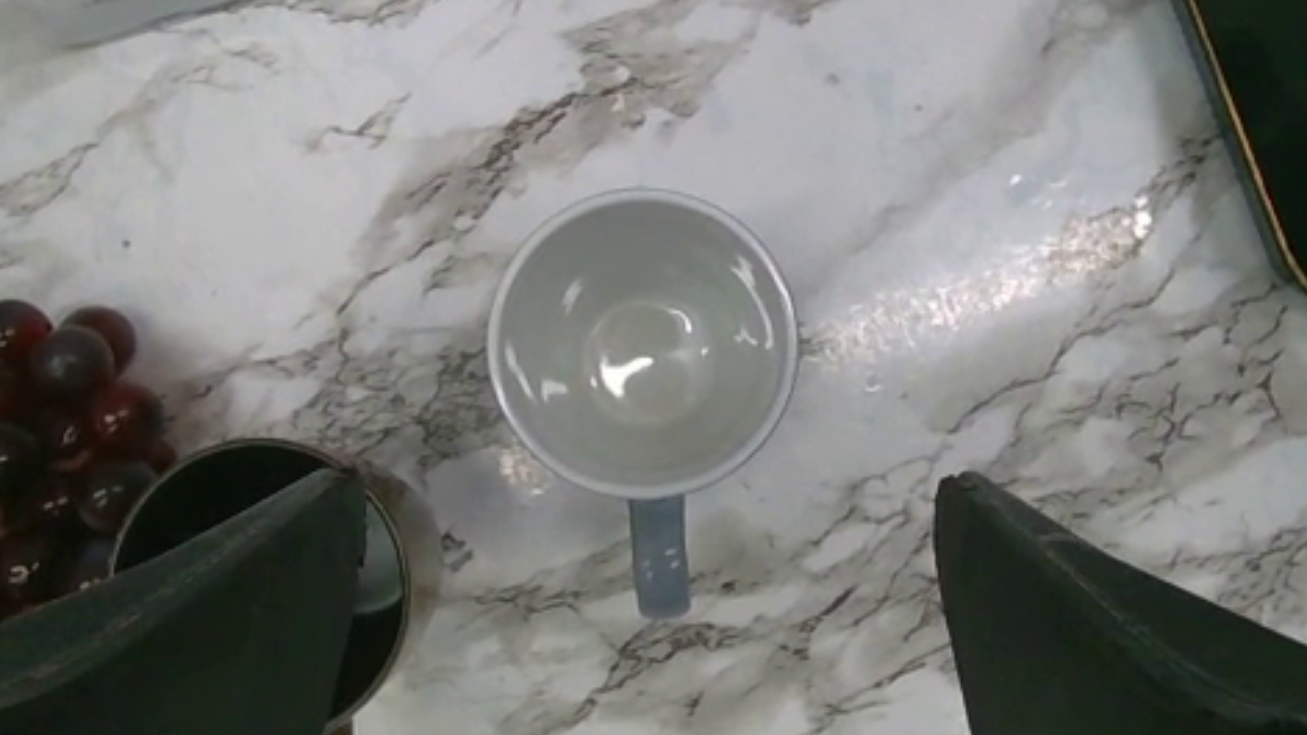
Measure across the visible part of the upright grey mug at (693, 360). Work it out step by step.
Physical size ≈ 6.6 cm
Edge pixels: (550, 464), (790, 290)
Size in pixels = √((790 − 550)² + (464 − 290)²) = 296 px
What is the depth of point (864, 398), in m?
0.329
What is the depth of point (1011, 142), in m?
0.335
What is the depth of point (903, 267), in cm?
33.2
